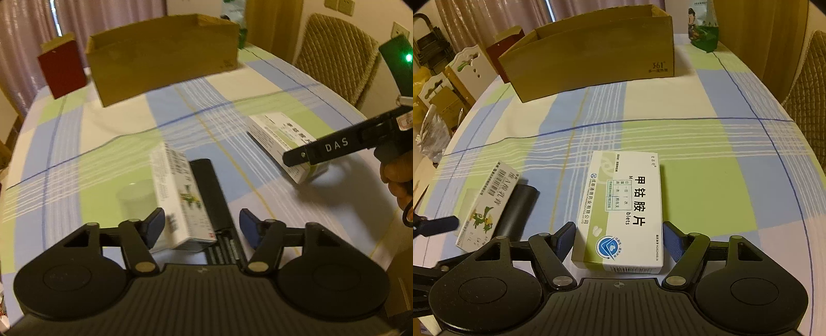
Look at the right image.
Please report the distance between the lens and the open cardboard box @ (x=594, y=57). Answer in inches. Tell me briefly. 11.7 inches.
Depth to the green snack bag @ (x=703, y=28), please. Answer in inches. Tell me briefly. Approximately 13.3 inches.
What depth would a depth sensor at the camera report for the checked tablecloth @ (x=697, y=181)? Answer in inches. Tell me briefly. That's 8.0 inches.
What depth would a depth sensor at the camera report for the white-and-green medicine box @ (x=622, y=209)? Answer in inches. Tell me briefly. I'd say 5.6 inches.
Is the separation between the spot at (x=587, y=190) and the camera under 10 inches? Yes
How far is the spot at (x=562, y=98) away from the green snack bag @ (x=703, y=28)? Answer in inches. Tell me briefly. Straight line: 15.2 inches.
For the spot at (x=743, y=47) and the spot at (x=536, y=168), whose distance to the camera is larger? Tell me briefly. The spot at (x=743, y=47) is deeper.
